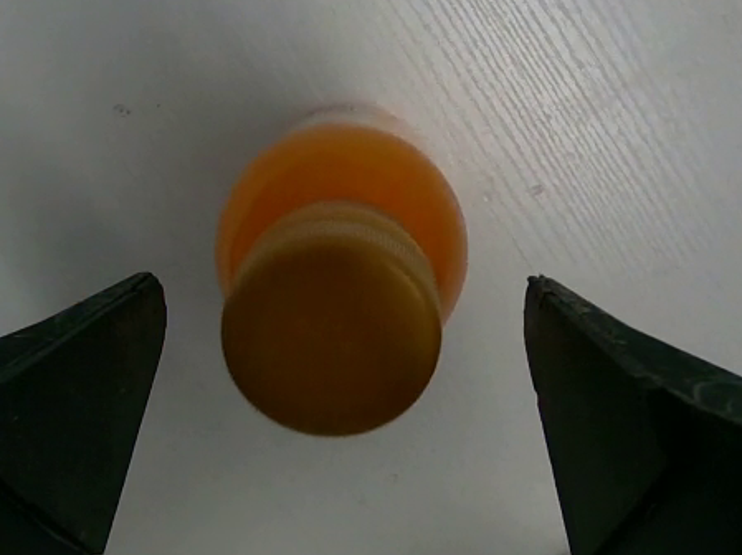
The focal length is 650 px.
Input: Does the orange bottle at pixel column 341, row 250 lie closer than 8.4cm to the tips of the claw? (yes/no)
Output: Yes
